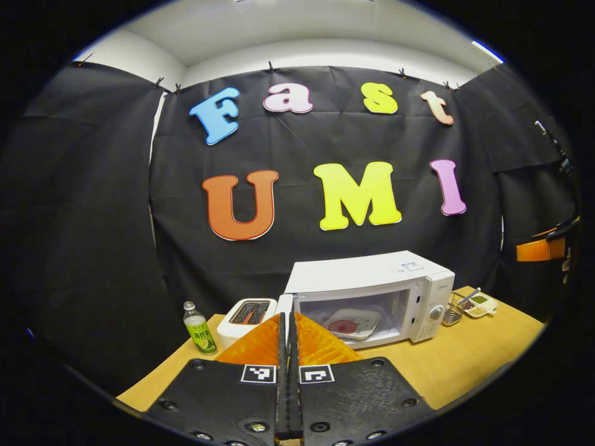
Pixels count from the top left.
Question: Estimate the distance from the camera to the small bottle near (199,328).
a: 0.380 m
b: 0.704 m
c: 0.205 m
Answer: a

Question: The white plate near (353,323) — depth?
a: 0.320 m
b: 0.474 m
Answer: b

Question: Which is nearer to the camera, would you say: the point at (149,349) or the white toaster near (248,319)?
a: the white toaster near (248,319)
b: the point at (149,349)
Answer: a

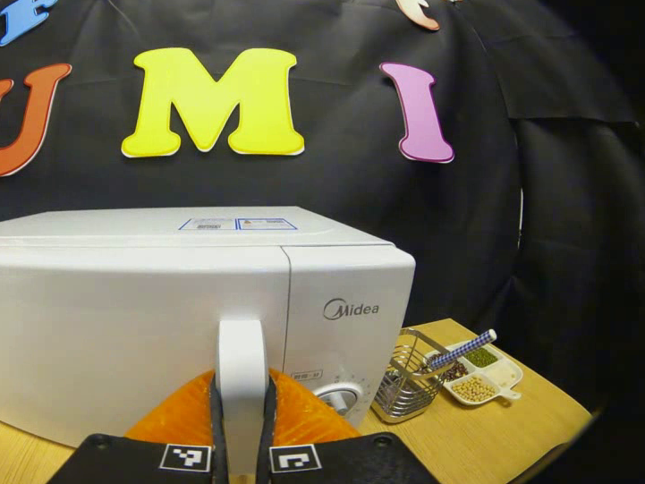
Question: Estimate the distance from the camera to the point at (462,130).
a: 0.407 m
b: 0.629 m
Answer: b

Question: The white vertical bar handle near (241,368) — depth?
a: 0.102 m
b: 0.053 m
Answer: a

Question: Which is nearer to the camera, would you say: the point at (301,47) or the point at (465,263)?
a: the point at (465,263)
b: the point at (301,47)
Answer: b

